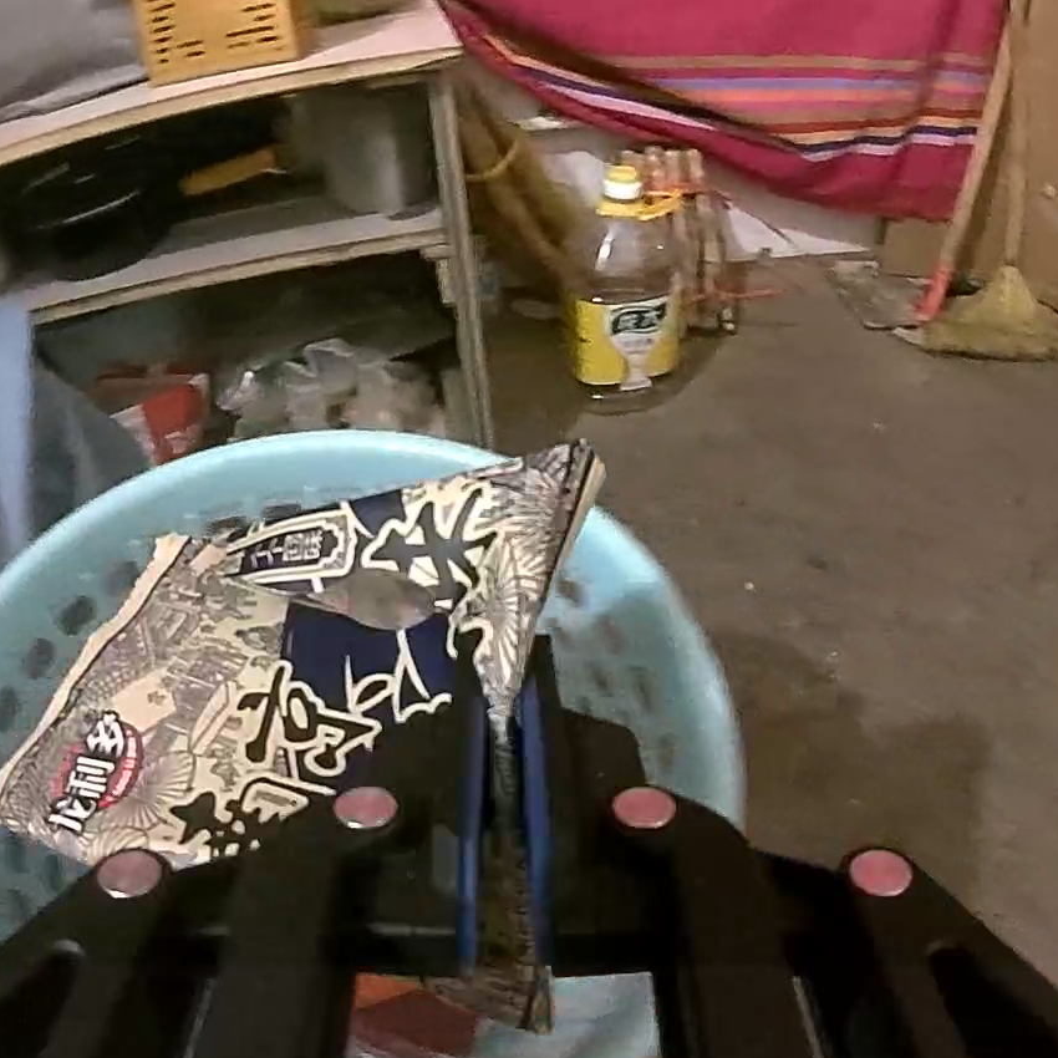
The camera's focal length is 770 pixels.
Input: The oil bottle seen at (622, 301) and the basket seen at (222, 4): distance?
Output: 601 millimeters
Input: I'm curious how wide the oil bottle seen at (622, 301) is.
Output: 150 millimeters
